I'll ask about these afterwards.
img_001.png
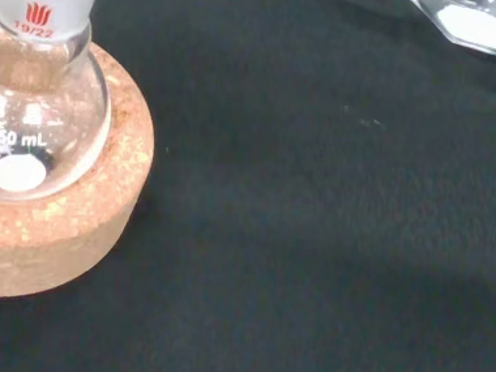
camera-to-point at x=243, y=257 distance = 9.8 inches
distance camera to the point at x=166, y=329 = 9.0 inches
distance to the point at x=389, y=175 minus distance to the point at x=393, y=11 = -2.2 inches
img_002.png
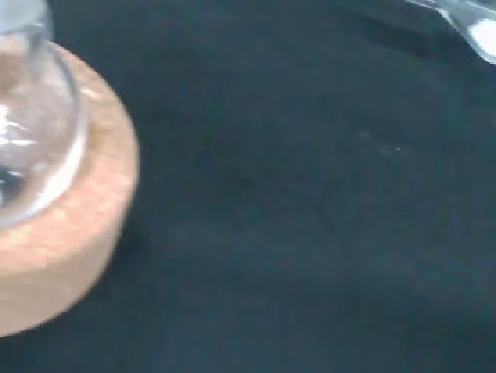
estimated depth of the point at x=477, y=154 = 11.7 inches
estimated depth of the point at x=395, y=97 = 11.9 inches
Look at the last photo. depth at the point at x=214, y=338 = 8.6 inches
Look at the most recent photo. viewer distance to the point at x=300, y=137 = 10.8 inches
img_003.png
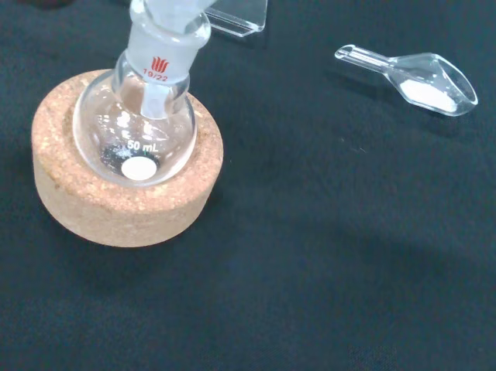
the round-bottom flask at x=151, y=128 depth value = 7.1 inches
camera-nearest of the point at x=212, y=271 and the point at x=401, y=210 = the point at x=212, y=271
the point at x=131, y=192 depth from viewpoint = 7.2 inches
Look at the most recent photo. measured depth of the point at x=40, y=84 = 9.3 inches
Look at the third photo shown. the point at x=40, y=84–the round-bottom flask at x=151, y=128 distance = 3.6 inches
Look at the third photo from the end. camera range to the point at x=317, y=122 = 11.6 inches
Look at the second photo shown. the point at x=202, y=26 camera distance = 11.5 inches
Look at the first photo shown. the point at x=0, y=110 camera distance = 7.4 inches
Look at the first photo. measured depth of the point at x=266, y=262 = 9.9 inches
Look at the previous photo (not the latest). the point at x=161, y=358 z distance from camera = 8.3 inches
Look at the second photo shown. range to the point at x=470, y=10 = 12.9 inches
